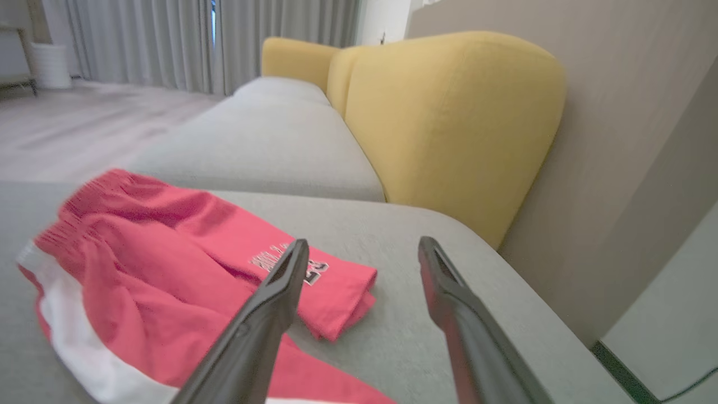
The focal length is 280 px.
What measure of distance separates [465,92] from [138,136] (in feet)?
6.11

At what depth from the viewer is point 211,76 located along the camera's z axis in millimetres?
3039

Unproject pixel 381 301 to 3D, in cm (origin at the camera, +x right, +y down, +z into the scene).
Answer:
(2.1, 7.3, 26.4)

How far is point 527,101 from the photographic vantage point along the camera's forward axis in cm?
52.5

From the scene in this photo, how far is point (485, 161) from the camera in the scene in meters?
0.58

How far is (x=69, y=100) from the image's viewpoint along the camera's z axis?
203.5 cm

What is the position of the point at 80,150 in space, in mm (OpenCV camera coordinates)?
(-1372, -366, 1304)

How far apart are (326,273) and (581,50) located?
28.14 inches

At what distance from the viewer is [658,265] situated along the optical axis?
1.927ft

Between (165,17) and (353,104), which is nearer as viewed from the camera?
(353,104)

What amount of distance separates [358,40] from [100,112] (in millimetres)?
2422

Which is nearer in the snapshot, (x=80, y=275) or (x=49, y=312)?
(x=49, y=312)

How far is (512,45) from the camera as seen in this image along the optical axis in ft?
1.64

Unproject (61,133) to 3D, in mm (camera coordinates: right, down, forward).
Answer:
(-1650, -502, 1450)

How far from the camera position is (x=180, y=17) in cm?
272.2

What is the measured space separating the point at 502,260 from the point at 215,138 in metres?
0.66

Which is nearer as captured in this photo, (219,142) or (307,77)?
(219,142)

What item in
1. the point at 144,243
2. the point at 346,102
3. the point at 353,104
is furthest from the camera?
the point at 346,102

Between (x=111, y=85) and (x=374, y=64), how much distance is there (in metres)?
3.20

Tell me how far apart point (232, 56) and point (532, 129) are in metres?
3.42

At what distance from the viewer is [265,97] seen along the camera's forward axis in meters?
1.22

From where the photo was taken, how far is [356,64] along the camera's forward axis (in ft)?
4.49

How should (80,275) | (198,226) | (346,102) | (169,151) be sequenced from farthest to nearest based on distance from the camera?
(346,102) > (169,151) > (198,226) > (80,275)
